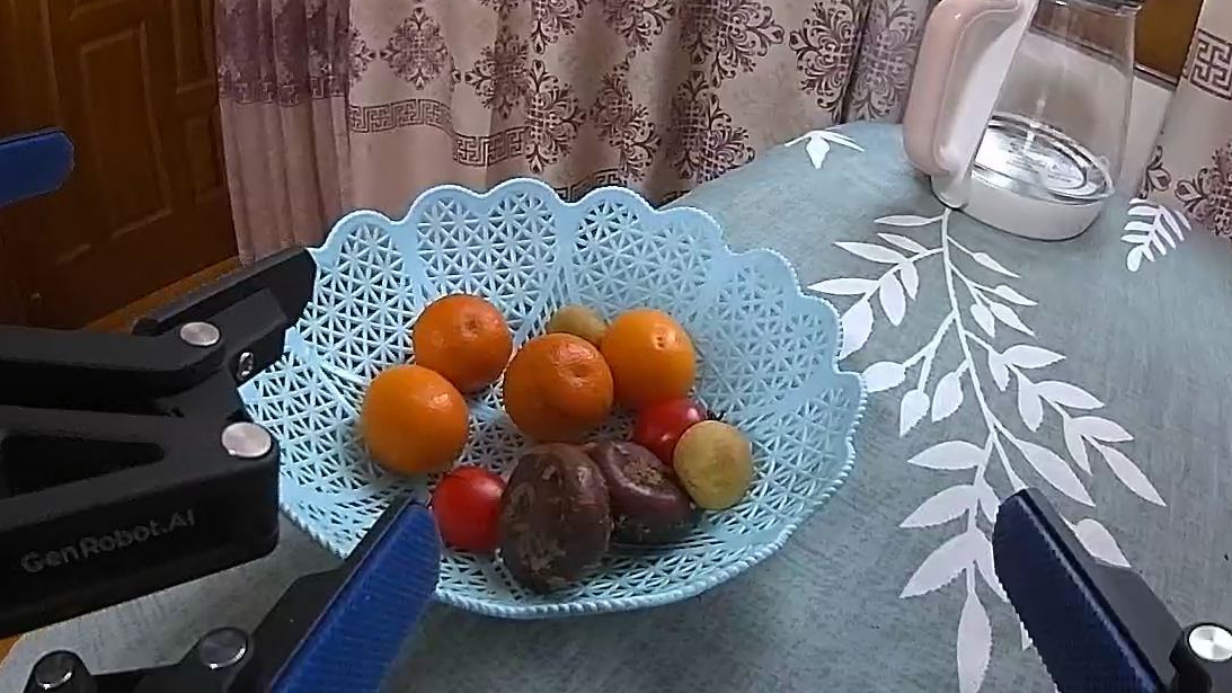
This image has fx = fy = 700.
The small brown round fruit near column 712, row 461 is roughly 2.5 centimeters across.
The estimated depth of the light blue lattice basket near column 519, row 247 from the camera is 31.0 centimeters.
